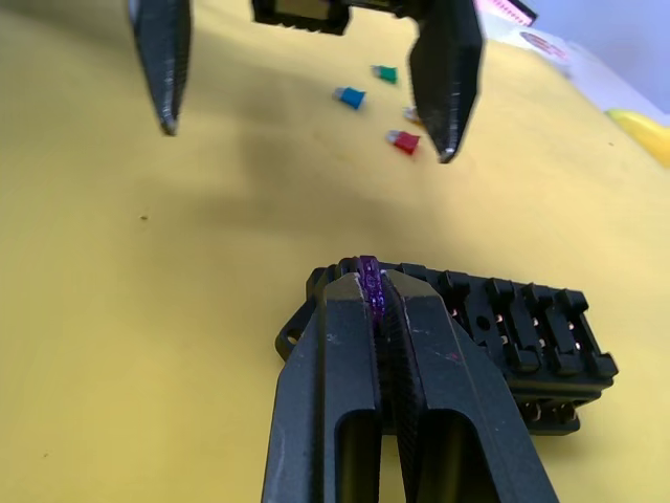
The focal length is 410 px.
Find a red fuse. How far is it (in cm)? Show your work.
Position in the image: (403, 140)
Edges: (386, 136), (416, 146)
Apparent size = √((416 - 386)² + (146 - 136)²) = 32 px
Real size ≈ 1.7 cm
Depth = focal length × real size / apparent size = 410 × 1.7 / 32 = 21.8 cm
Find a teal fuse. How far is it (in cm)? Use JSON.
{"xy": [348, 94], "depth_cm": 23.3}
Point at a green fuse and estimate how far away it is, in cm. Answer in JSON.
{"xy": [387, 73], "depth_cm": 27.2}
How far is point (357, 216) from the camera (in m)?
0.169
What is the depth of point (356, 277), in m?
0.095
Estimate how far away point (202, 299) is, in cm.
11.9
